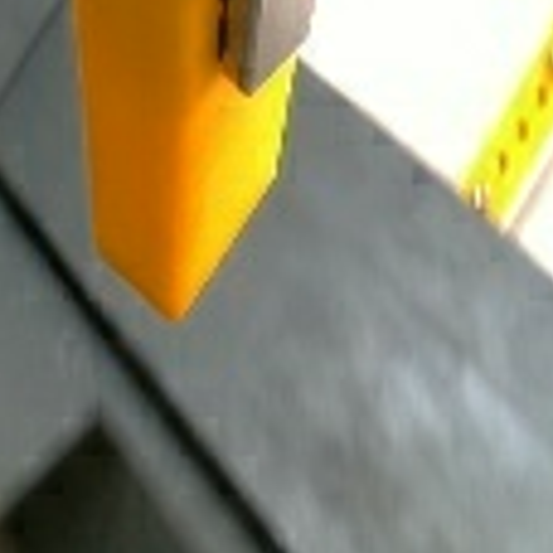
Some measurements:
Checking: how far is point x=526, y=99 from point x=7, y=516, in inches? 15.7
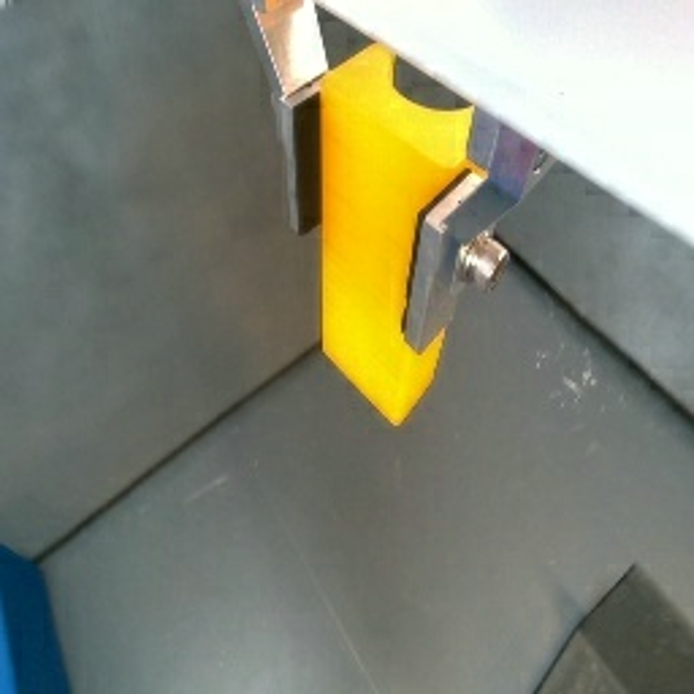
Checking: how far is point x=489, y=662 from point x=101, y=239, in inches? 11.1
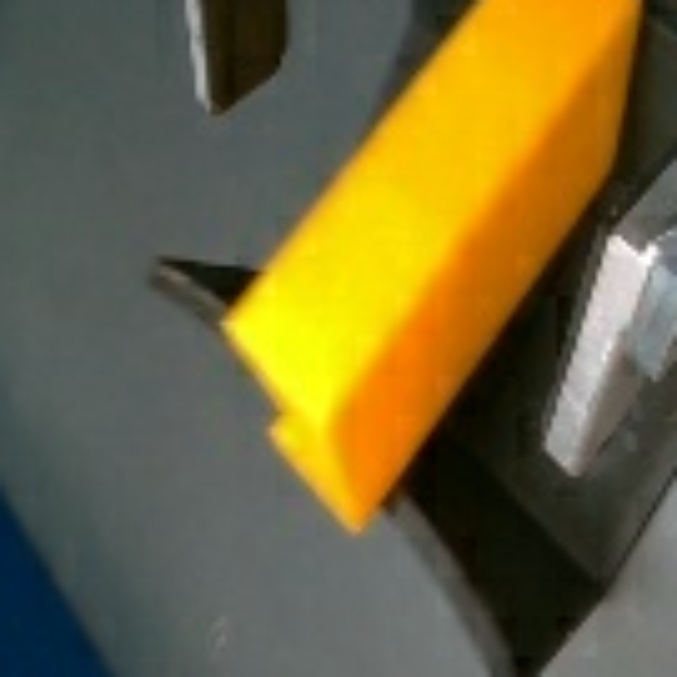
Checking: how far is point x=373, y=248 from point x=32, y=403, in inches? 9.6
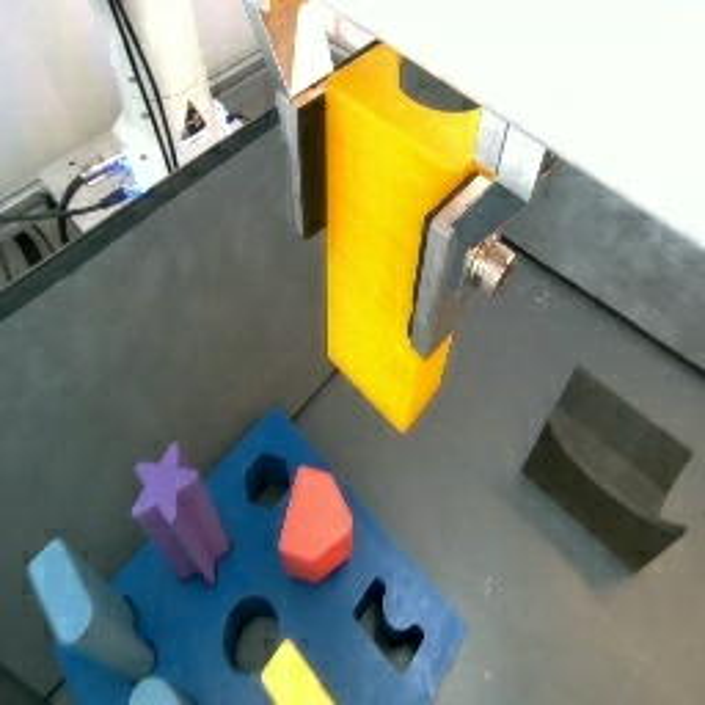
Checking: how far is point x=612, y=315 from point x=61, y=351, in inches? 24.2
